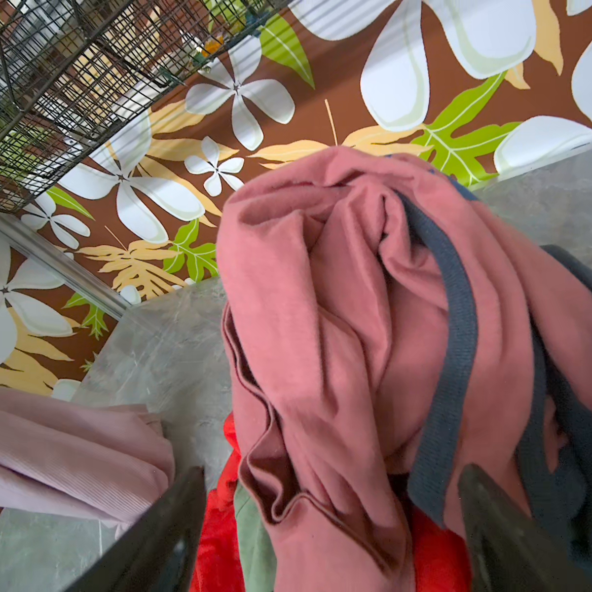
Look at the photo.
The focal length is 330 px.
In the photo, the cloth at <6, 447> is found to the left of the gripper.
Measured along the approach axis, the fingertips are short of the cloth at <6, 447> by 14.2cm.
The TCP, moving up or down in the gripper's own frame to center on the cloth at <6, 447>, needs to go 15.2cm down.
